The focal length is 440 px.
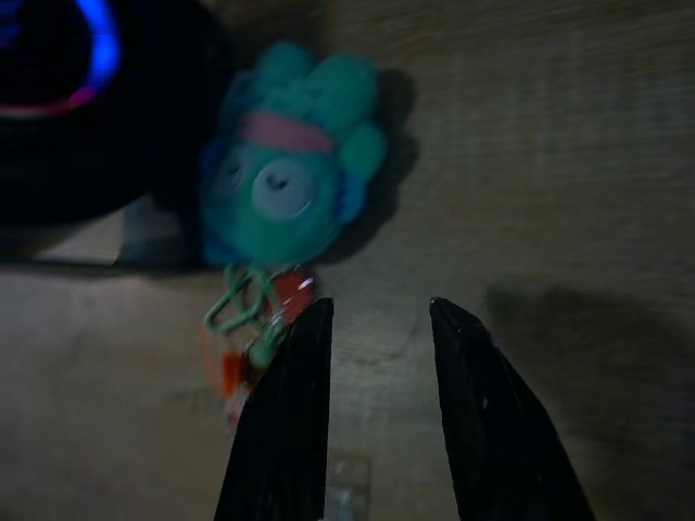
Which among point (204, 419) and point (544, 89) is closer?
point (544, 89)

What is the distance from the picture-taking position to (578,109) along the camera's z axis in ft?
0.57

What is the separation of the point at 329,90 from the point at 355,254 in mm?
76

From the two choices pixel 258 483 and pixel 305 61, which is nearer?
pixel 258 483

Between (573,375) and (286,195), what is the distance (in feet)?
0.44

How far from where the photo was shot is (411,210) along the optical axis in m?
0.20

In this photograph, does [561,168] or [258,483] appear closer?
[258,483]

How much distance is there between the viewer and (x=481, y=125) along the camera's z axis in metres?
0.19

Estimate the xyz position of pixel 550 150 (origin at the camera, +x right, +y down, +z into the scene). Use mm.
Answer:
(83, -47, 179)

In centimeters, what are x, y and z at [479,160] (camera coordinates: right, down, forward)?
(5.8, -4.6, 19.2)

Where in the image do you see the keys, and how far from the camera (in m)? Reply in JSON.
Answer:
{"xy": [253, 327], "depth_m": 0.230}

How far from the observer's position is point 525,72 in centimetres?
18.6

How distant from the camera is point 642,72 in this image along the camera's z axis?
166mm

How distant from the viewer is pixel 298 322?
0.10 metres

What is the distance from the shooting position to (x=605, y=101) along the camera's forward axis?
0.560 ft

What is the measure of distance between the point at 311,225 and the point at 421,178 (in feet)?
0.19

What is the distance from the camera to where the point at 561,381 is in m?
0.17

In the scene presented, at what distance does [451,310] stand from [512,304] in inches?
3.61
